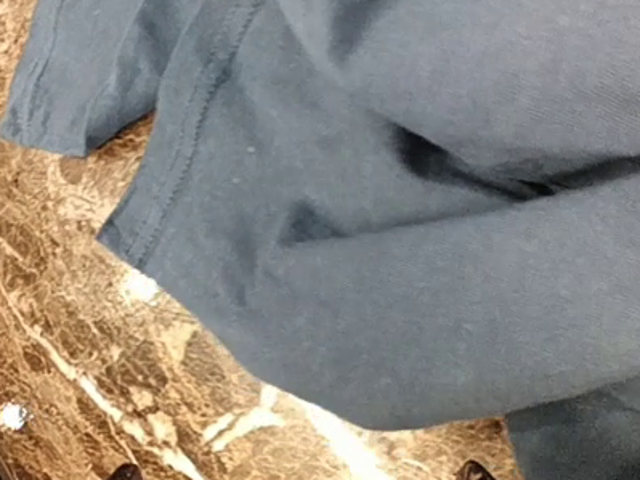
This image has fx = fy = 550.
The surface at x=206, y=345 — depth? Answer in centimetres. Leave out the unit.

18.1

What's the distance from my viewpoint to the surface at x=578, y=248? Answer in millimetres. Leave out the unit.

103

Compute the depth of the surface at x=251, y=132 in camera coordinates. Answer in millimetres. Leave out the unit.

168

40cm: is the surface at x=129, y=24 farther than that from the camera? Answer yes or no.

No.

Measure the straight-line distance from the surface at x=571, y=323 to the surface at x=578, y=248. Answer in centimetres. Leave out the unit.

1.5

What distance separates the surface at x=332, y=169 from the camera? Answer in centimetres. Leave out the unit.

15.1

